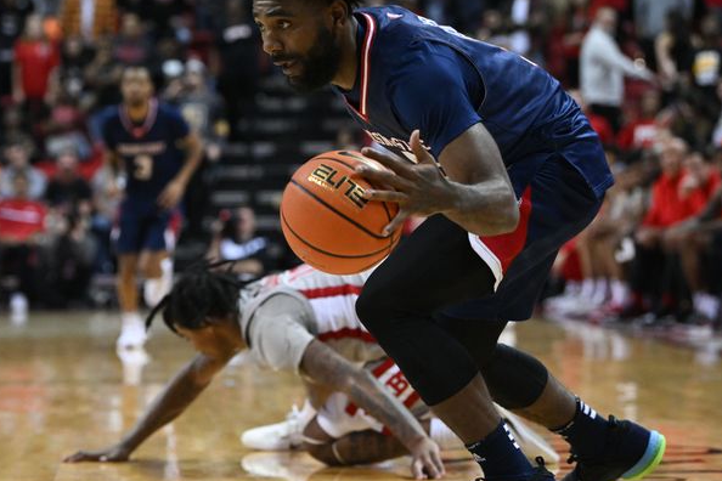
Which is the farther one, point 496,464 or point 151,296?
point 151,296

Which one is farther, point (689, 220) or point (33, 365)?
point (689, 220)

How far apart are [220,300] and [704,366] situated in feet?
14.3

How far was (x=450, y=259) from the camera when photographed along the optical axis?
3539 millimetres

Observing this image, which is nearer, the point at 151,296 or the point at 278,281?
the point at 278,281

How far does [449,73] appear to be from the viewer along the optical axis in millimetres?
3327

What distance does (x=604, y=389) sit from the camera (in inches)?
272

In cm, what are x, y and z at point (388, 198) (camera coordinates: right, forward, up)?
(6, 303, 10)

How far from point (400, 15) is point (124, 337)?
20.5ft

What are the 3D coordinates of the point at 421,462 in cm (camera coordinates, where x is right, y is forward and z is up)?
(20, 446, -75)

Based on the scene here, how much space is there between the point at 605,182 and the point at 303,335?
1280mm

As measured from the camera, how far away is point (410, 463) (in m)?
4.83

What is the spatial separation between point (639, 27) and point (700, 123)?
286 centimetres

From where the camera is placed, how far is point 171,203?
31.3ft

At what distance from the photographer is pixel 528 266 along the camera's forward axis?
3.63 meters

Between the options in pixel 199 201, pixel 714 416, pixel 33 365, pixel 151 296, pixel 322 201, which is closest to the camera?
pixel 322 201

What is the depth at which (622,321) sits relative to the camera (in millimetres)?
12091

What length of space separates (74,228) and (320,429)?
32.5ft

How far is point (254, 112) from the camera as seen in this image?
664 inches

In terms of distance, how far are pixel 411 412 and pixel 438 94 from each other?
1848 mm

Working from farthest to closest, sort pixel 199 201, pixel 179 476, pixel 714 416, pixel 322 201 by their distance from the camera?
pixel 199 201 > pixel 714 416 > pixel 179 476 > pixel 322 201

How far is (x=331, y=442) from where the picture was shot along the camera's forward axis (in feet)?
16.1

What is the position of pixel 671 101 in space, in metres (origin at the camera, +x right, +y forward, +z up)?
(3.21, 13.84, 1.44)
